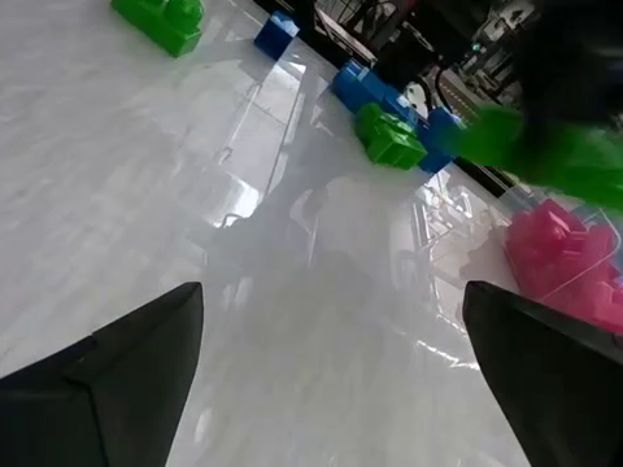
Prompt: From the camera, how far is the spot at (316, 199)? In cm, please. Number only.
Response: 33.7

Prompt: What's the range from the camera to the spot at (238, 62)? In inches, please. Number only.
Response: 15.6

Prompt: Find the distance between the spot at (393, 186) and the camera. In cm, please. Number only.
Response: 44.5

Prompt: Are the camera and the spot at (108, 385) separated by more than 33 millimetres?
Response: yes

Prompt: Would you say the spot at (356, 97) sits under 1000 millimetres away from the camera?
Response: yes

